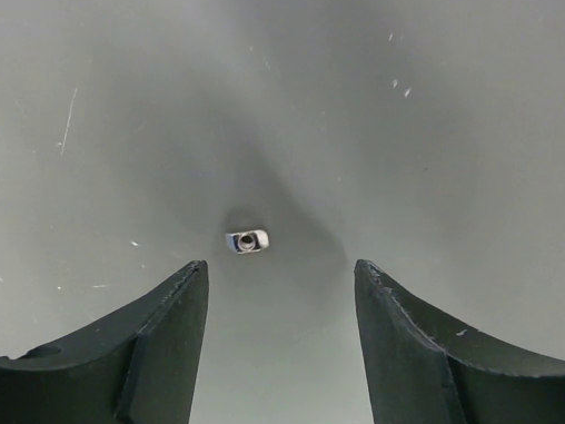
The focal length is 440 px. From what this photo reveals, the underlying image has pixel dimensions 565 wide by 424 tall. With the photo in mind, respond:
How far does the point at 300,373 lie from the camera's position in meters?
0.17

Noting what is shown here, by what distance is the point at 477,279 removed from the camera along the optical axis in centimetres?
16.1

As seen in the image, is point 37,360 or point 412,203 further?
point 412,203

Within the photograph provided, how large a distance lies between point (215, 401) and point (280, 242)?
7.2 centimetres

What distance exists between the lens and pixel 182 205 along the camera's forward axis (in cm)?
15.5

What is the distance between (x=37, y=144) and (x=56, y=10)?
0.146 ft

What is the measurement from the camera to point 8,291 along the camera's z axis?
0.16 metres

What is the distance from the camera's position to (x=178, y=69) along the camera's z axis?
143 mm

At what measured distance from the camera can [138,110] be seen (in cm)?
14.7

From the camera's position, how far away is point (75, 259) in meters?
0.16

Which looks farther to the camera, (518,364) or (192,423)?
(192,423)

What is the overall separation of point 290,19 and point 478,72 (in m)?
0.06

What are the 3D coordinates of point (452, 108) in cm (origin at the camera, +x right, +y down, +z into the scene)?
(5.7, -3.5, 14.7)

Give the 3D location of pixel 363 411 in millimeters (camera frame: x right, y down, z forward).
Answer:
(33, 81, 175)

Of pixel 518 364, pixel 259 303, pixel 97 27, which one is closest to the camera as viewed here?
pixel 518 364

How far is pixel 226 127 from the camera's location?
0.486ft

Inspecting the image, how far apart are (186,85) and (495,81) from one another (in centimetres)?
10.3

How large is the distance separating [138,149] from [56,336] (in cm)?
8.2

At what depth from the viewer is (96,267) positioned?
0.16m

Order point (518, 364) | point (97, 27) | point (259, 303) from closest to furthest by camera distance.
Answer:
point (518, 364) < point (97, 27) < point (259, 303)

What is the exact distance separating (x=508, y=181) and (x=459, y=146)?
0.073 ft

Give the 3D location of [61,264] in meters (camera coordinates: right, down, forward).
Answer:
(-0.082, 0.019, 0.160)

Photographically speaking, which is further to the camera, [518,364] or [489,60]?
[489,60]
